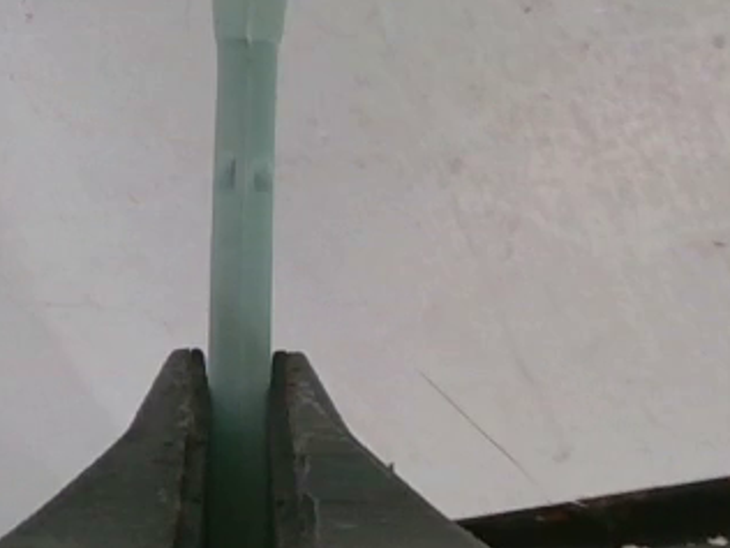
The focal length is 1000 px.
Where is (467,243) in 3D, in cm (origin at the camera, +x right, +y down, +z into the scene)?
(3.3, -1.0, 33.4)

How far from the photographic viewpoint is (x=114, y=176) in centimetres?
34.2

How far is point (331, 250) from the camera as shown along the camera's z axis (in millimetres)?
344

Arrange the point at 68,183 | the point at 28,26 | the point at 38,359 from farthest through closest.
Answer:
the point at 38,359
the point at 68,183
the point at 28,26

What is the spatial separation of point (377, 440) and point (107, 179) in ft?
0.474

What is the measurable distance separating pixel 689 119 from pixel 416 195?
85 mm

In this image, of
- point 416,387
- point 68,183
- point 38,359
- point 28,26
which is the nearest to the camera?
point 28,26

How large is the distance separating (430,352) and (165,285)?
10.0 cm

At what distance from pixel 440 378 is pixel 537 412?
3.7cm

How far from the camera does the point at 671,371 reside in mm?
349

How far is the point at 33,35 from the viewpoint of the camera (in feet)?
1.039

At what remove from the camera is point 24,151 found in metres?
0.342

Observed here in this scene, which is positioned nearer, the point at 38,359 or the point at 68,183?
the point at 68,183

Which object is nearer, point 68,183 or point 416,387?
point 68,183

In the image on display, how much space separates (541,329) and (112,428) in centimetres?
18.5

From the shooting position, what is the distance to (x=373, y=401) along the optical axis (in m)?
0.379

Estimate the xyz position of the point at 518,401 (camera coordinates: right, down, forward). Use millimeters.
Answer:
(54, 46, 367)

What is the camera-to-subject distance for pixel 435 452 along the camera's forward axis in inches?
15.26

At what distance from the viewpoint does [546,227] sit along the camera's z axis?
0.326 m

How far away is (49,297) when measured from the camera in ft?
1.238

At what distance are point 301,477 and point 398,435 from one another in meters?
0.297

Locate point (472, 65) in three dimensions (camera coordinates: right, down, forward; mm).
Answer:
(31, -62, 299)
